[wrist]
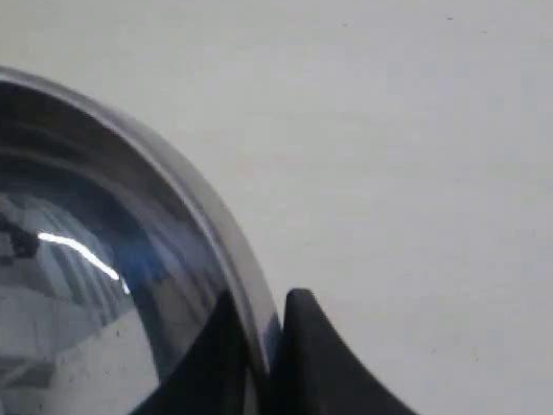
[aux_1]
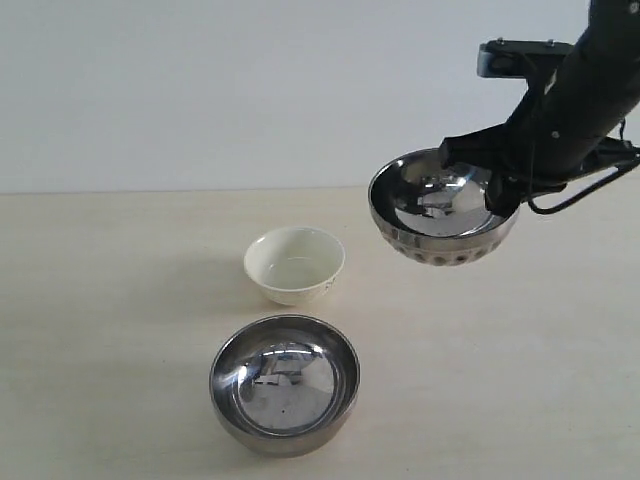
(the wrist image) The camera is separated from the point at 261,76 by 30.4 cm.
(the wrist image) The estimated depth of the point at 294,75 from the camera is 30.3 cm.
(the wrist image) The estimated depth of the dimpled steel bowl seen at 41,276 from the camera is 15.3 cm.
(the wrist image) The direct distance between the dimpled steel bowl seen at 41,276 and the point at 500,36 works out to 27.2 cm.
